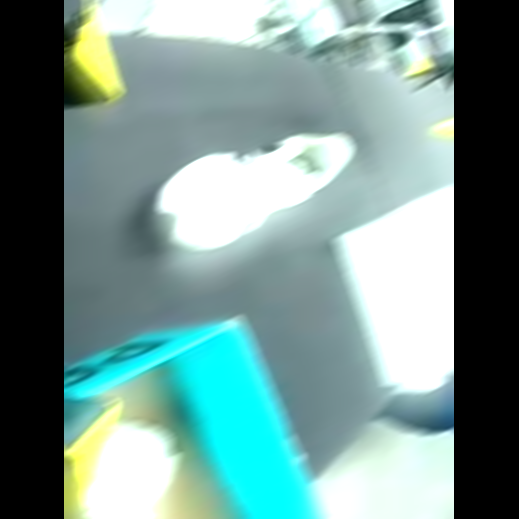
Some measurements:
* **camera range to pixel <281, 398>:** 21.2 inches
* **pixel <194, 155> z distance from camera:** 21.1 inches
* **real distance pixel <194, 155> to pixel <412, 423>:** 49.9 inches
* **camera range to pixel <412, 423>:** 52.5 inches
